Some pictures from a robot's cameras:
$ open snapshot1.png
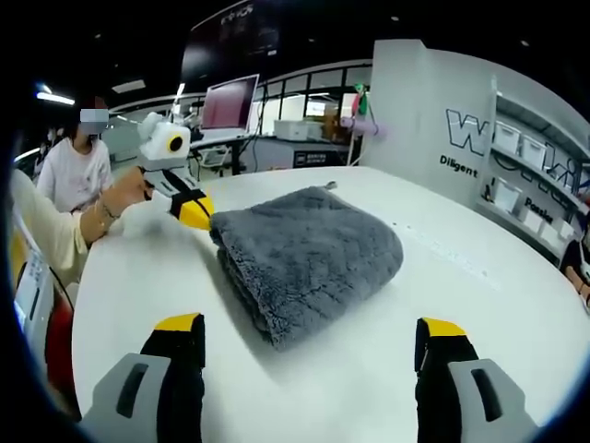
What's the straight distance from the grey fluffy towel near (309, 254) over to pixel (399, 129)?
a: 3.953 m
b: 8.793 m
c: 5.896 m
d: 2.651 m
d

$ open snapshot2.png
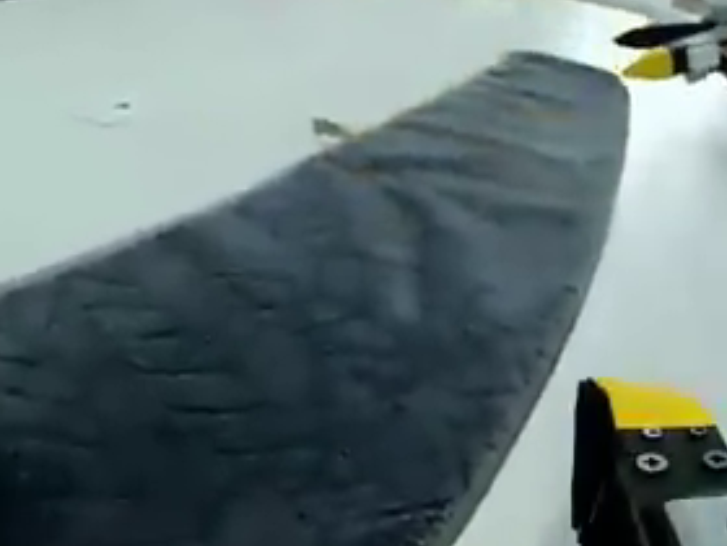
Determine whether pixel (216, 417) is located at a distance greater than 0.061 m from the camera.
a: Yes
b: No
a

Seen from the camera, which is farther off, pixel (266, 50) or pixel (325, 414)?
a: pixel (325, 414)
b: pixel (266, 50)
b

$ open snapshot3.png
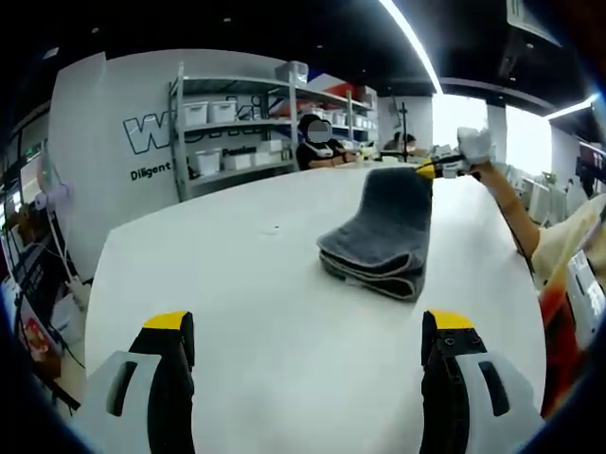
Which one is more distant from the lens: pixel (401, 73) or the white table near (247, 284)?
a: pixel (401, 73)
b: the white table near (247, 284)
a

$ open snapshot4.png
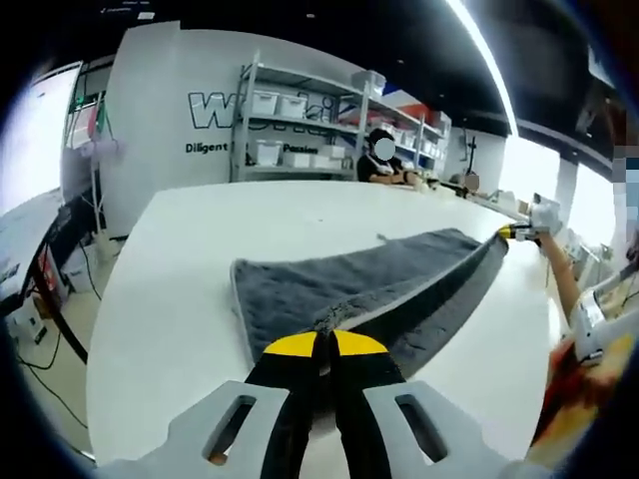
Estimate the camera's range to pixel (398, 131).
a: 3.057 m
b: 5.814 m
a

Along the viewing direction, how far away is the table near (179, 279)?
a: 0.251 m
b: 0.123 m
a

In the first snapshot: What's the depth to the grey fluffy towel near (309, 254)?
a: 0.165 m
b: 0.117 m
a

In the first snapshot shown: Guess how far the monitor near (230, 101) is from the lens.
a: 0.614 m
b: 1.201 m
a

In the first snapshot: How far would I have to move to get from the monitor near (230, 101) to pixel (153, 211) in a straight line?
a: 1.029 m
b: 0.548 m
b

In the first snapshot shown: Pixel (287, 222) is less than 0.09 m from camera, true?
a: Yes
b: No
b

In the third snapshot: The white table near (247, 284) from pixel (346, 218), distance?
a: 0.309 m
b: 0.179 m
a

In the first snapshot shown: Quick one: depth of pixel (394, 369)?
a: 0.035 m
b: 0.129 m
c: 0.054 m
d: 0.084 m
b

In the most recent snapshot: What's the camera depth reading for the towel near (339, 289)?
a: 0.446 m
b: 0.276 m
b

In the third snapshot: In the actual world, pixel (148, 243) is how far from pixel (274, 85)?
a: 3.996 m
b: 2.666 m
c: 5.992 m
b

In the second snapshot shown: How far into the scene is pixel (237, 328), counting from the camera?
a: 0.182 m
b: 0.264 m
a

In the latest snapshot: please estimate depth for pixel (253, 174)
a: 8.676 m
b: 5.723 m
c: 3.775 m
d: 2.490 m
d

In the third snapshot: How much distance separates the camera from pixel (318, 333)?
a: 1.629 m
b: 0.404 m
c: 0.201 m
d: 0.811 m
c

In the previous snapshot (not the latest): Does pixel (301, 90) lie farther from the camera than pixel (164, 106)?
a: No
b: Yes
b

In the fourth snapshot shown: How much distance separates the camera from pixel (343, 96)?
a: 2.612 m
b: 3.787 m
a

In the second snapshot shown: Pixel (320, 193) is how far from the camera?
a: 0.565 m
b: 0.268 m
b

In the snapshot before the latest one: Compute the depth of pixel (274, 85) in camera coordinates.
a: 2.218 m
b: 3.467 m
a

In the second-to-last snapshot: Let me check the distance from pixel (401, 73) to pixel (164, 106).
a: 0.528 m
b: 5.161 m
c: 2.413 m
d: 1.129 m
b

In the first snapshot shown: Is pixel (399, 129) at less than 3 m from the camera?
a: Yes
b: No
a

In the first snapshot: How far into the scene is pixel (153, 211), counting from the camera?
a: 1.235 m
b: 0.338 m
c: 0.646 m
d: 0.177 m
b

